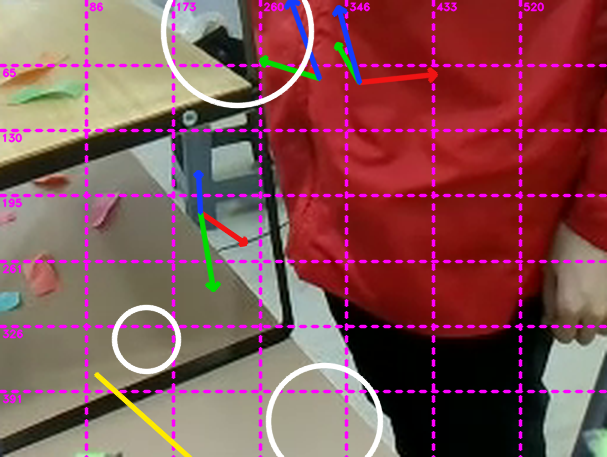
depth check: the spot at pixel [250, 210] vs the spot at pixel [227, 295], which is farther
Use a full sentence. Measured from the camera, the farther of the spot at pixel [250, 210] and the spot at pixel [227, 295] is the spot at pixel [250, 210].
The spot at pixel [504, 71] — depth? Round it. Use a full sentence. The depth of the spot at pixel [504, 71] is 0.51 meters.
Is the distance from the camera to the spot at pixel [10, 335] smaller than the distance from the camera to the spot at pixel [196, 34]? yes
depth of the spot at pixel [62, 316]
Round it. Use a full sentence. From where the picture was taken, the spot at pixel [62, 316] is about 0.54 meters away.
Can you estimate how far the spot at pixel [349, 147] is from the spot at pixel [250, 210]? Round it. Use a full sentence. A straight line from the spot at pixel [250, 210] to the spot at pixel [349, 147] would be 1.79 meters long.
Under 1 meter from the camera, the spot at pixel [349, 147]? yes
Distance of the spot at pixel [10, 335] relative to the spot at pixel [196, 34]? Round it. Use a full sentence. Measured in 3D, the distance from the spot at pixel [196, 34] to the spot at pixel [10, 335] is 1.72 meters.
